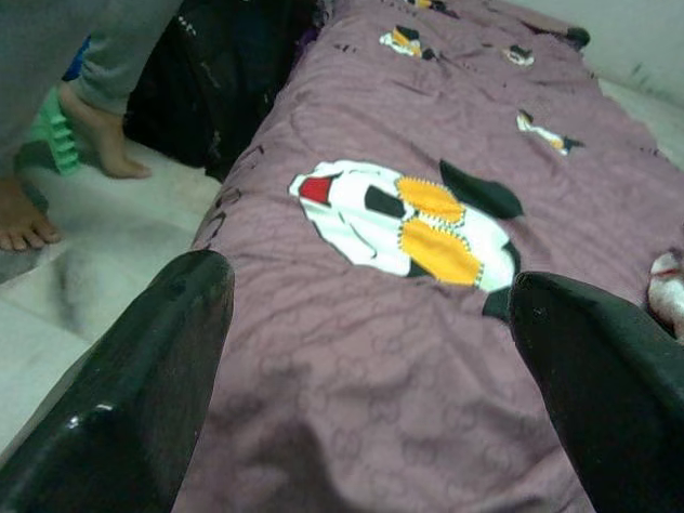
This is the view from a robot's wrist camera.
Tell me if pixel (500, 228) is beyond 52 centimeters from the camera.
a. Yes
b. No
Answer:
b
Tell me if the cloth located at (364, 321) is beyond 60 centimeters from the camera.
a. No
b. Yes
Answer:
a
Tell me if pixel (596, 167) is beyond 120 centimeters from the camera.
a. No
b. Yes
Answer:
a
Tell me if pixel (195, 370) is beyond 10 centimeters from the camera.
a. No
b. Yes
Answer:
a
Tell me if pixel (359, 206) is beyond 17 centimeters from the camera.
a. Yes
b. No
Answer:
a
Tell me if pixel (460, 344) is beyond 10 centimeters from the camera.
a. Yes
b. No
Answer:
a
